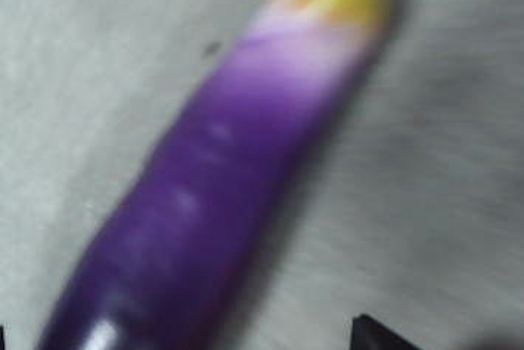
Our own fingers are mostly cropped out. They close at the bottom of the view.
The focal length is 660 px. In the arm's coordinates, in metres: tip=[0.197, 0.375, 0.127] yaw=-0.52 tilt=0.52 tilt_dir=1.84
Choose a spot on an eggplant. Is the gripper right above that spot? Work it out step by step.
Eggplant: pixel (195, 228)
Going straight down, the gripper lands at: (292, 269)
Error right in the image ≈ -0.020 m
Error up in the image ≈ 0.016 m
Image right, in the arm's axes = (cos(yaw), sin(yaw)) = (cos(-0.52), sin(-0.52)) = (0.868, -0.497)
Image up, in the arm's axes = (-sin(yaw), cos(yaw)) = (0.497, 0.868)
Move = error right × image right + error up × image up = -0.020 × (0.868, -0.497) + 0.016 × (0.497, 0.868) = (-0.009, 0.024) m
New position = tip + move = (0.197, 0.375) + (-0.009, 0.024) = (0.188, 0.399) m
Length of the move = √((-0.009)² + 0.024²) = 0.026 m
Lined up (within 0.02 m)? 0.026 ≥ 0.02, so no
